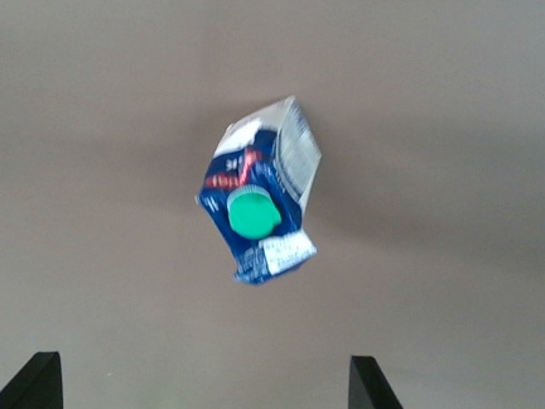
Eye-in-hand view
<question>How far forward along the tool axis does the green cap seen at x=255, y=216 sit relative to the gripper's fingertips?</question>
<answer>6.4 inches</answer>
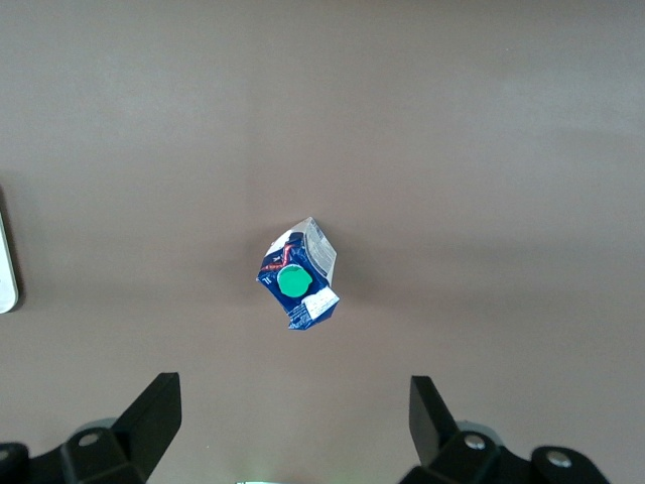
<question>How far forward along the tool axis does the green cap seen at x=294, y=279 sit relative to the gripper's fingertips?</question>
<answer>9.1 inches</answer>
